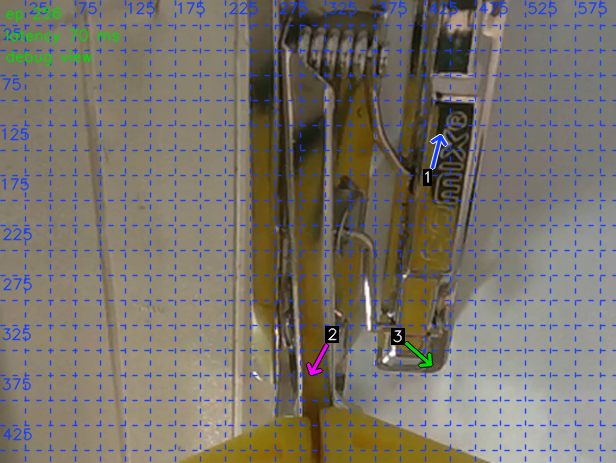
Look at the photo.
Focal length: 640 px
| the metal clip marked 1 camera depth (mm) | 79 |
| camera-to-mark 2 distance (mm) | 89 |
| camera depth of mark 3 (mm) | 99 |
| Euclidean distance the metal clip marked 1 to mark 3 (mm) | 38 |
